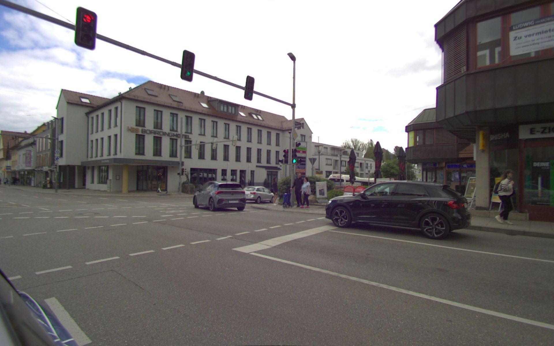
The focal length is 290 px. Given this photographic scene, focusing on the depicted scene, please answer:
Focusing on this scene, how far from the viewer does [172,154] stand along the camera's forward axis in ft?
121

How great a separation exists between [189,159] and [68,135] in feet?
55.4

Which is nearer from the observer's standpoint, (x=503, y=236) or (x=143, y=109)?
(x=503, y=236)

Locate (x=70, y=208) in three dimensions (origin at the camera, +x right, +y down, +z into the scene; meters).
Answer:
(-10.26, 1.80, 14.62)

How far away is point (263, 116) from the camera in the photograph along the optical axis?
5356 cm

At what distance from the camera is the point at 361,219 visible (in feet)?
27.6

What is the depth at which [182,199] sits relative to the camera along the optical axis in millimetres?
27337

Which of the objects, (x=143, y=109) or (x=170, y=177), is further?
(x=170, y=177)

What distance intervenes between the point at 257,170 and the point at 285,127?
34.5 feet

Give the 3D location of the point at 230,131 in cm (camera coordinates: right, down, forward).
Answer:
(-644, -604, 4363)

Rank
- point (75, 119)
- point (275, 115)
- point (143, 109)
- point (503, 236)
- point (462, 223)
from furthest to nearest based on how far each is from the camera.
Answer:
point (275, 115)
point (75, 119)
point (143, 109)
point (503, 236)
point (462, 223)

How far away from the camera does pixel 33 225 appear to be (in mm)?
8900

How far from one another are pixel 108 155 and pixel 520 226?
38801mm

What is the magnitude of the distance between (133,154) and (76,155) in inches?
510

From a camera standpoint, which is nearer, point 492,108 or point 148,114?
point 492,108

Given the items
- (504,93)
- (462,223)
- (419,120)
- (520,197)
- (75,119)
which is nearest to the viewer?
(462,223)

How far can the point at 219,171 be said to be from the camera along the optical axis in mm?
41975

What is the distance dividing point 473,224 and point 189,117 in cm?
3671

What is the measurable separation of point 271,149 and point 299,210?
36698 millimetres

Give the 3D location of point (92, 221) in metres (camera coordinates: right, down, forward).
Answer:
(-6.16, 1.66, 9.85)

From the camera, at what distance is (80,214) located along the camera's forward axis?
39.7 ft

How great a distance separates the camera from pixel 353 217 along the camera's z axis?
8593mm

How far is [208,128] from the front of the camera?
40594 mm
